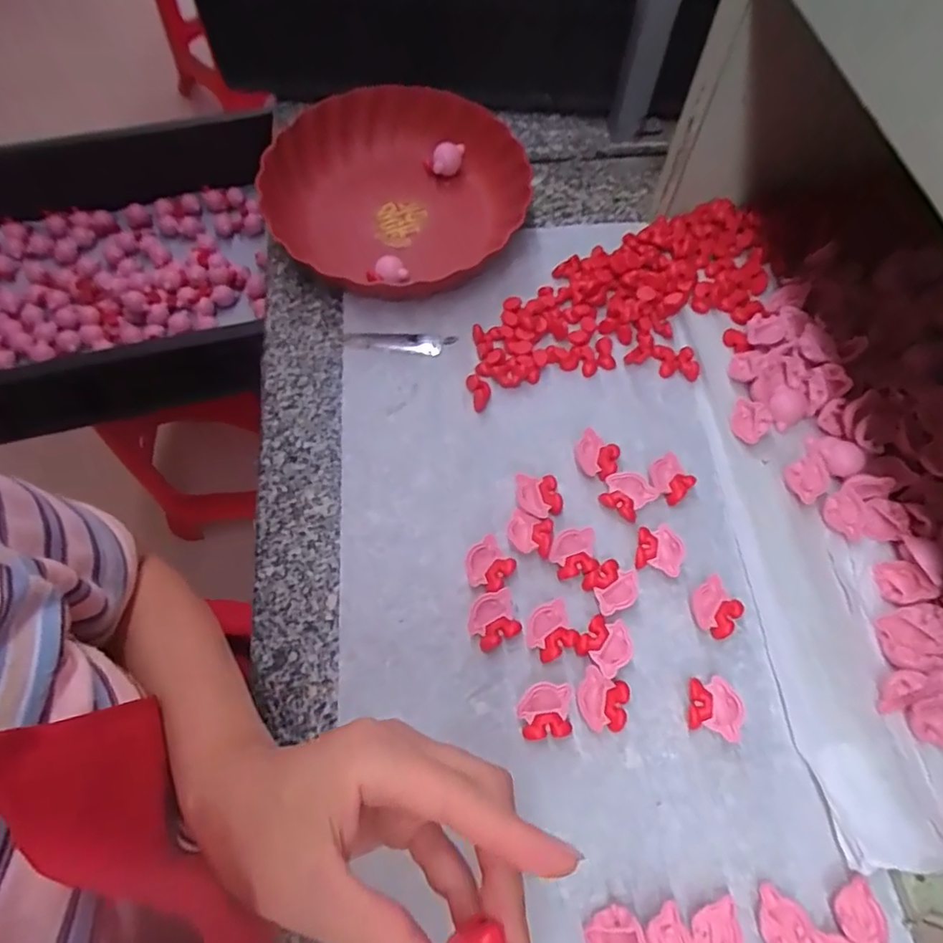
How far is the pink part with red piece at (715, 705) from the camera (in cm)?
36.9
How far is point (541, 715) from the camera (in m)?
0.358
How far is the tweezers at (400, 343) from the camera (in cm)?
49.8
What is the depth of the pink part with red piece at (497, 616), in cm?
39.0
